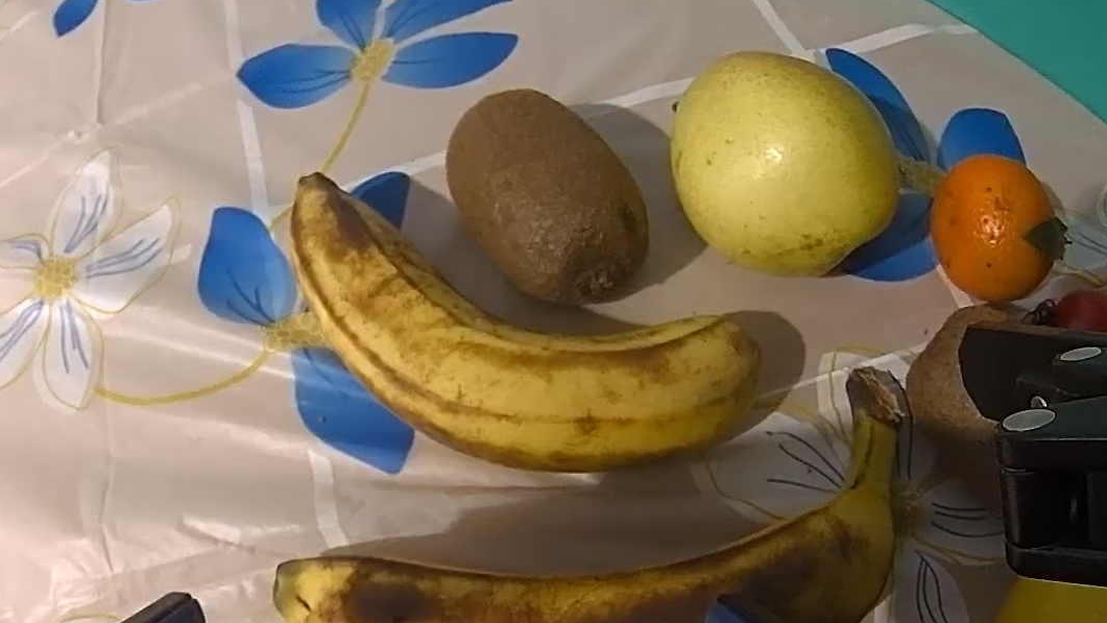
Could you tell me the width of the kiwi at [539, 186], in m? about 0.044 metres
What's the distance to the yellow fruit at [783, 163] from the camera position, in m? about 0.171 metres
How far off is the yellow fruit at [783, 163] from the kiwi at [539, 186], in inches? about 2.5 inches
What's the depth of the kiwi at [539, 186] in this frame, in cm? about 19.4 centimetres
